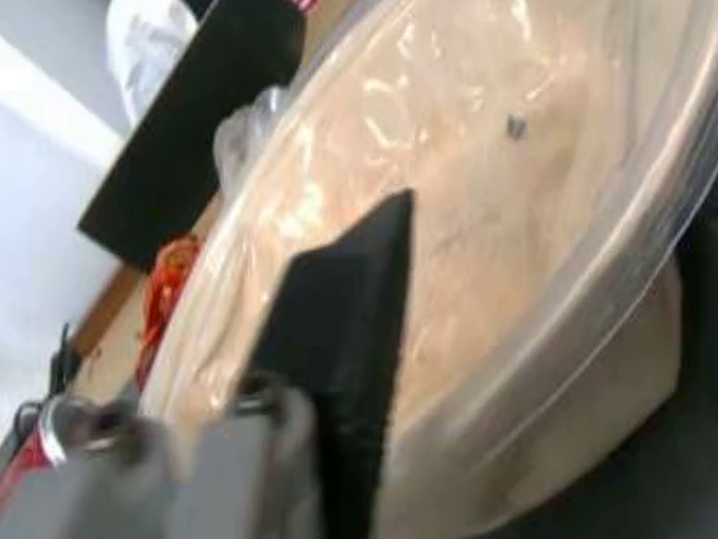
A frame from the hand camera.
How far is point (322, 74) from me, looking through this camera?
Estimated at 24.5cm.

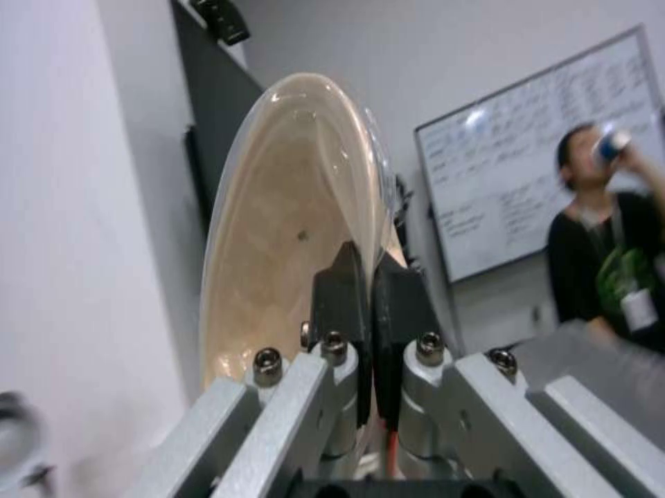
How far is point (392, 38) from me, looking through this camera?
Estimated at 245.2cm.

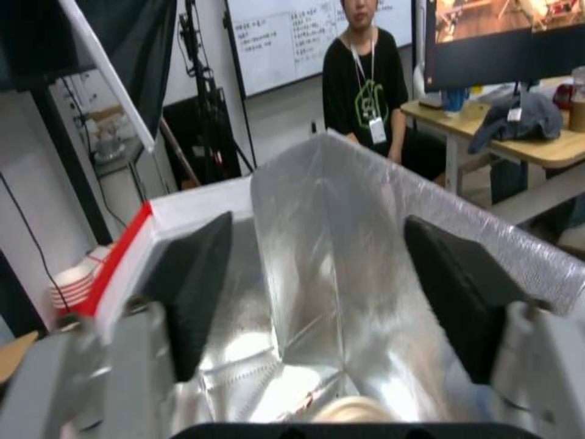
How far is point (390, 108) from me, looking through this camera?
Estimated at 171.2cm.

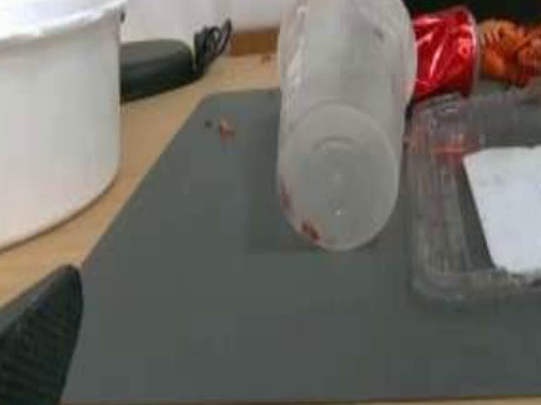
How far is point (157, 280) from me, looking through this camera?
Estimated at 29.7cm.

